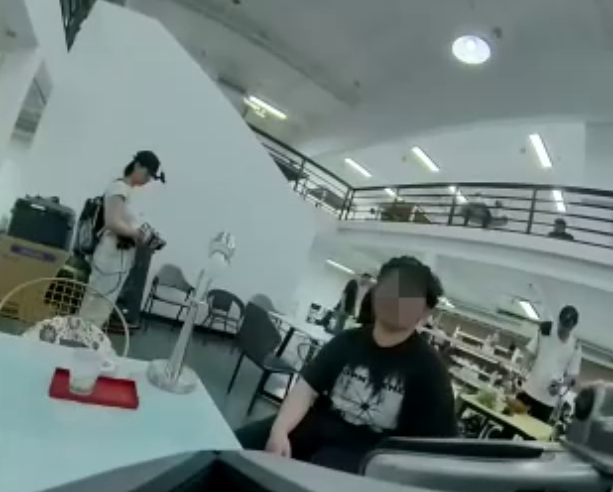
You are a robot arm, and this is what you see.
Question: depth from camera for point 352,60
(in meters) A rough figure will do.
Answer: Point 352,60 sits 5.6m from the camera.

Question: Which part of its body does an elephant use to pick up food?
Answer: An elephant uses its trunk to pick up food.

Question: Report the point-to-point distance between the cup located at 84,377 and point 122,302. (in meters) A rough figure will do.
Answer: From the cup located at 84,377 to point 122,302 it is 2.3m.

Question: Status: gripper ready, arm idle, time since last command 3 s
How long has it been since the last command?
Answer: 3 s

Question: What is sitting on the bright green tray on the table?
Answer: The tray is red; it holds a cup.

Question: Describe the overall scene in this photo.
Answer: This is a large indoor room with white walls, ceiling lights and an upper level along one side. A person in a black T-shirt sits near a pale table, and other people are standing in the room. Several chairs and tables are spread around the space.

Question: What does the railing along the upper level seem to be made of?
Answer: The railing seems to be made of metal.

